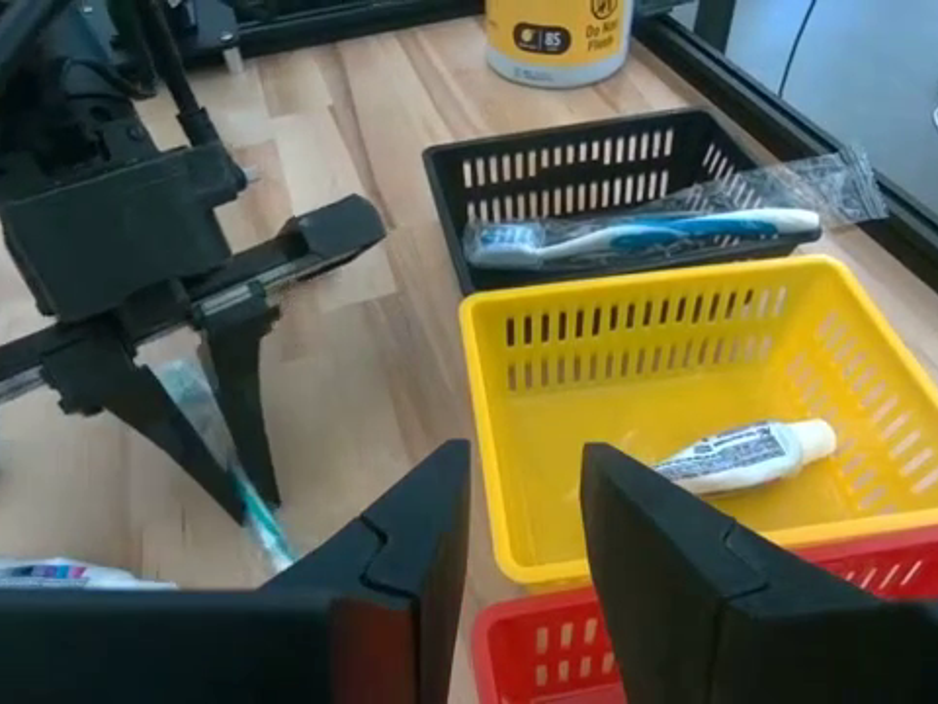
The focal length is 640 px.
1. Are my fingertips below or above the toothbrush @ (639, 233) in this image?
below
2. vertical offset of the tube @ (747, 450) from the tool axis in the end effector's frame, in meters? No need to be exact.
down: 0.06
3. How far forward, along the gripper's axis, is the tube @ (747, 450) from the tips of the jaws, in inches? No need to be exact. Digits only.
4
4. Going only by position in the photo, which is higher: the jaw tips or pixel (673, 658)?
the jaw tips
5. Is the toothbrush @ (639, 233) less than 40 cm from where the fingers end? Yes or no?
yes
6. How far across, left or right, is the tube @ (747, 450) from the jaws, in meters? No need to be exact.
right: 0.09
